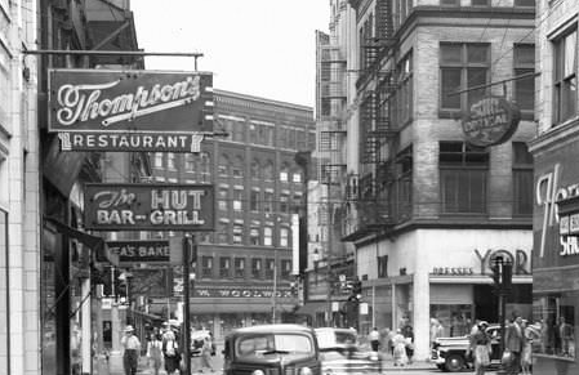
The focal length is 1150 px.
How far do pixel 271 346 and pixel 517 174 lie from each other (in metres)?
33.6

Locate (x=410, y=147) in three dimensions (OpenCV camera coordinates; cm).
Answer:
(529, -172, 5073)

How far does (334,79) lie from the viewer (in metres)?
76.5

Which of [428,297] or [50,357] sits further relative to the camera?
[428,297]

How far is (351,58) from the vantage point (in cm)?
6945

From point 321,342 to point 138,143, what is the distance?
11.3m

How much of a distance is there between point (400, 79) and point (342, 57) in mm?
20558

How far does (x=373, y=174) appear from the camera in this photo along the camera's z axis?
59.1 m

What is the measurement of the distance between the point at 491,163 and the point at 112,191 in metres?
28.9

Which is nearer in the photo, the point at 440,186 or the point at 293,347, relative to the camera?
the point at 293,347

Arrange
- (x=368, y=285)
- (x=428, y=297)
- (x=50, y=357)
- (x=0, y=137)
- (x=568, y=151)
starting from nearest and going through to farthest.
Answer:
(x=0, y=137)
(x=50, y=357)
(x=568, y=151)
(x=428, y=297)
(x=368, y=285)

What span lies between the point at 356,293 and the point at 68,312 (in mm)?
40192

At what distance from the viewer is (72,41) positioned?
28122 mm

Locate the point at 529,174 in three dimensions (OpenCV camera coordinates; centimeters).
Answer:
(1034, -53, 5016)

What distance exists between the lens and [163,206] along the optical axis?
23950mm

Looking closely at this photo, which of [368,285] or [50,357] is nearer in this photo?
[50,357]

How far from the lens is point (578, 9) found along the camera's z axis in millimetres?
31154

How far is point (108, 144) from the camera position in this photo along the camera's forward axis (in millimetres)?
18475

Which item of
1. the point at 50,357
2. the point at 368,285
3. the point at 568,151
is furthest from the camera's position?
the point at 368,285

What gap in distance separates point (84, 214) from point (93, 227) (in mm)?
850

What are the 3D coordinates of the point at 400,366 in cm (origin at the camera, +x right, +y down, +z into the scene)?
(454, 734, 4695)

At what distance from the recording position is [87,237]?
75.4 feet

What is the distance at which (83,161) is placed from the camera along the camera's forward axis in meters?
25.2
